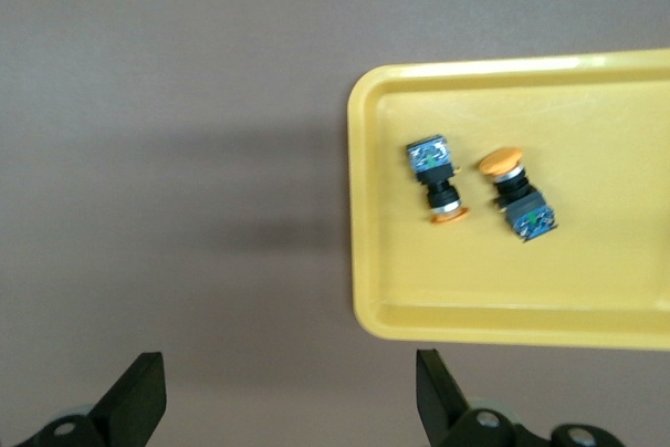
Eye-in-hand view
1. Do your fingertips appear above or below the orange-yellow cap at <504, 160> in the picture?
below
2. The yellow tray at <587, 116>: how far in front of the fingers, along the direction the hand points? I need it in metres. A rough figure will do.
approximately 0.22 m
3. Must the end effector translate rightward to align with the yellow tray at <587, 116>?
yes
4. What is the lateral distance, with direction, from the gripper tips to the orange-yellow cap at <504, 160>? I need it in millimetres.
right 172 mm
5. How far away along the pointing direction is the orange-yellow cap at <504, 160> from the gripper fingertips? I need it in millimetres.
approximately 208 mm
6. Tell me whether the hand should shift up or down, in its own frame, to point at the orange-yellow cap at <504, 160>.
up
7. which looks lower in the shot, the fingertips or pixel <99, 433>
pixel <99, 433>
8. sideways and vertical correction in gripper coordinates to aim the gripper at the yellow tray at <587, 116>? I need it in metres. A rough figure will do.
right 0.25 m and up 0.11 m
